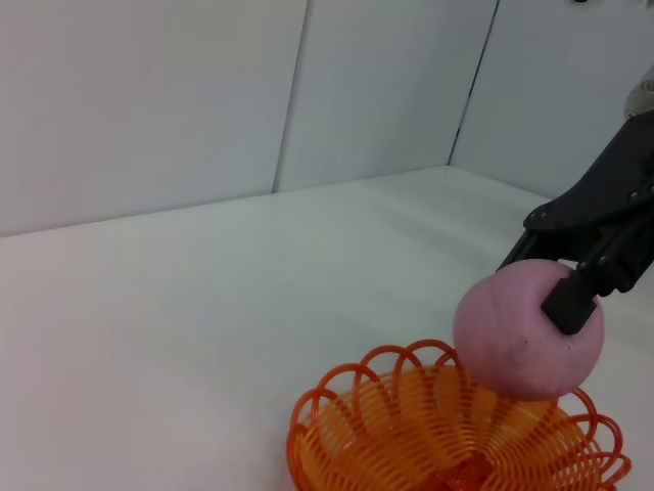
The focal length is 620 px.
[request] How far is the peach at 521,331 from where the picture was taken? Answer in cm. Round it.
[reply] 27 centimetres.
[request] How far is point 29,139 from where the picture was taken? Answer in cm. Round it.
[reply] 43 centimetres.
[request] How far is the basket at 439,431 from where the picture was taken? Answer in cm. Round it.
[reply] 32 centimetres.
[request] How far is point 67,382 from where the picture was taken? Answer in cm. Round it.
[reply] 32 centimetres.
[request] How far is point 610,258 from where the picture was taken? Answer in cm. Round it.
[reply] 27 centimetres.
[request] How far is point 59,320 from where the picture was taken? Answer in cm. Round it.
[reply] 37 centimetres.
